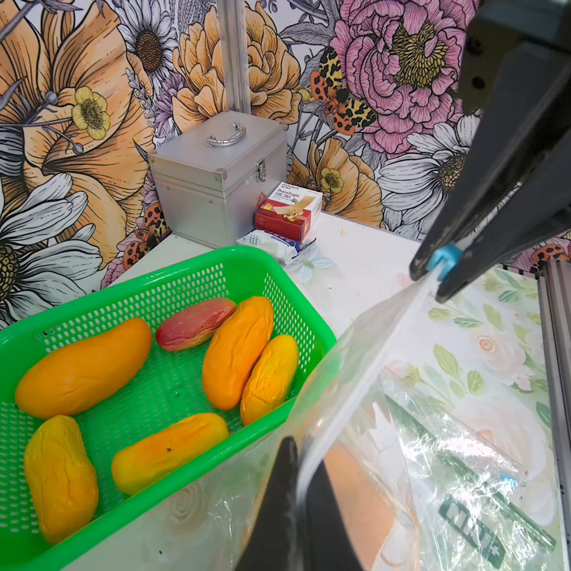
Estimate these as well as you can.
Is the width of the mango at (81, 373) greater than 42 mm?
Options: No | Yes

Yes

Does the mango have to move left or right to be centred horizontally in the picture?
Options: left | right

right

